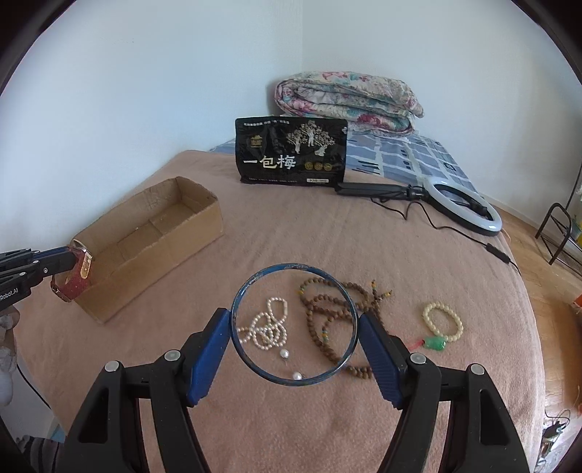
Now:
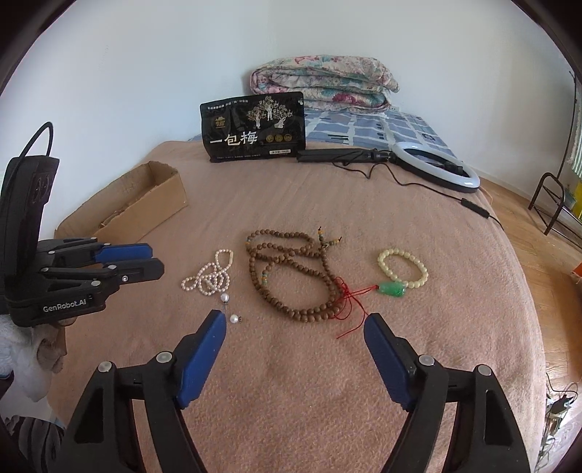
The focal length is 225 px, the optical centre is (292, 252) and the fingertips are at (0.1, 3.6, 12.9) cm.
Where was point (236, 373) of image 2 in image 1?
[302, 428]
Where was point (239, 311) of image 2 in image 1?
[300, 367]
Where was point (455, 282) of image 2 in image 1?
[482, 334]
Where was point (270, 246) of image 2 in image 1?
[326, 298]
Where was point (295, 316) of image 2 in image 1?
[357, 374]
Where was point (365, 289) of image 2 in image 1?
[414, 344]
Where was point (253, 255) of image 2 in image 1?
[311, 308]
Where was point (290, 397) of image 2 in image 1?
[352, 445]
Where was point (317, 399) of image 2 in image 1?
[374, 445]
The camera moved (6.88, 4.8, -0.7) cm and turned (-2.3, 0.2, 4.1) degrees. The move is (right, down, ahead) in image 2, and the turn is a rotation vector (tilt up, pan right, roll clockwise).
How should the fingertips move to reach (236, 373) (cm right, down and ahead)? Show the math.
Same point in image 1: (302, 428)
Lens distortion: too large to triangulate
Depth by eye: about 17.2 cm
Right of the camera: about -4.9 cm
Down from the camera: about 10.5 cm
Offset = (right, down, depth) - fingertips = (-4.9, 10.5, 17.2) - (0.1, 3.6, 12.9) = (-5.0, 6.9, 4.3) cm
Between the fingers? no
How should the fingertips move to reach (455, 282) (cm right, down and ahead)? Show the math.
Same point in image 1: (482, 334)
Lens distortion: too large to triangulate
Depth by eye: about 22.5 cm
Right of the camera: about 20.3 cm
Down from the camera: about 3.7 cm
Offset = (right, down, depth) - fingertips = (20.3, 3.7, 22.5) - (0.1, 3.6, 12.9) = (20.2, 0.1, 9.6) cm
Between the fingers? no
